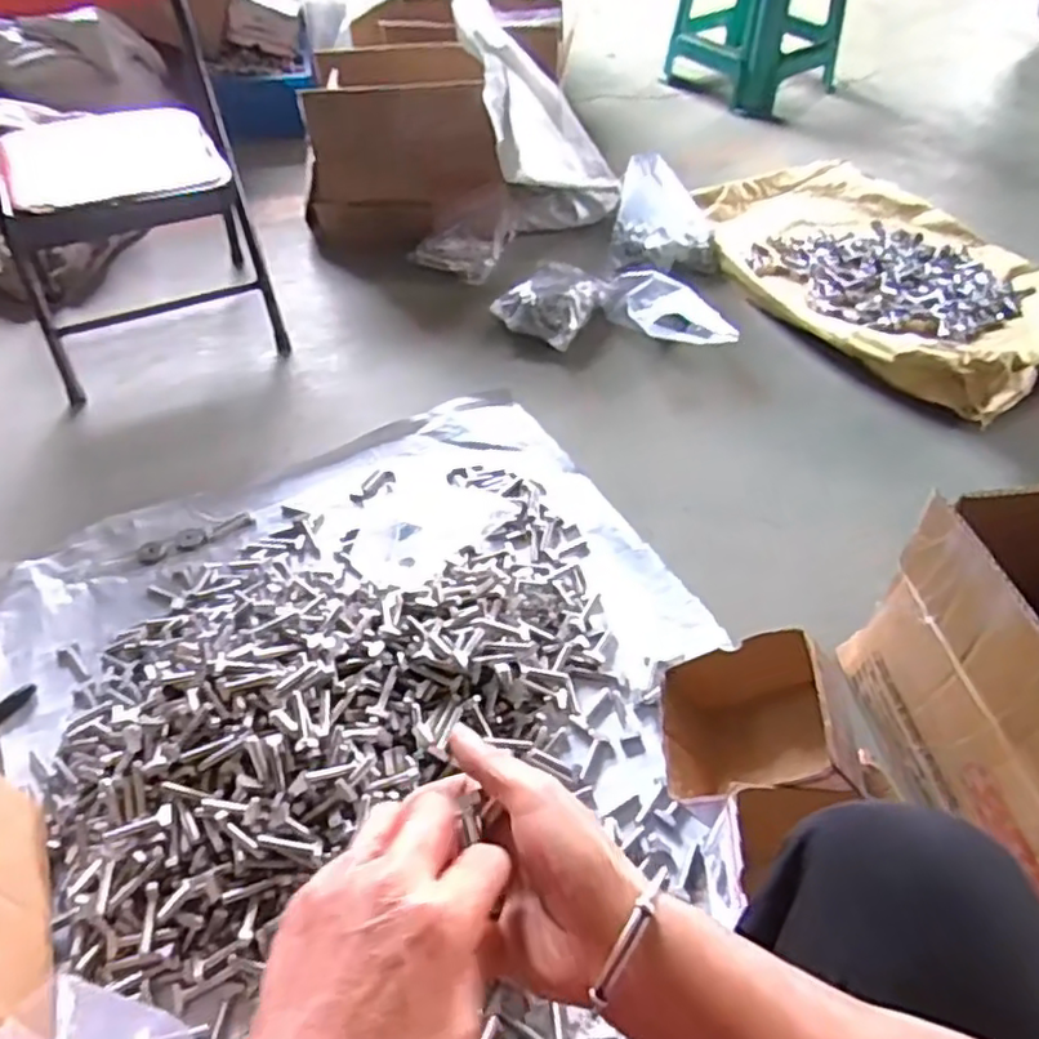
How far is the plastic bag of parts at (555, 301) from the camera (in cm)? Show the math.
Endpoints: (577, 267), (522, 335)
True size ≈ 14.0 cm
Size in the image = √((577 - 522)² + (335 - 267)²) = 87 px
Focal length ≈ 770 px
Depth = focal length × true size / size in the image = 770 × 14.0 / 87 = 123.9 cm
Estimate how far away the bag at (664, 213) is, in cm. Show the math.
Endpoints: (659, 154), (659, 270)
True size ≈ 19.3 cm
Size in the image = 270 - 154 = 116 px
Depth = focal length × true size / size in the image = 770 × 19.3 / 116 = 128.1 cm
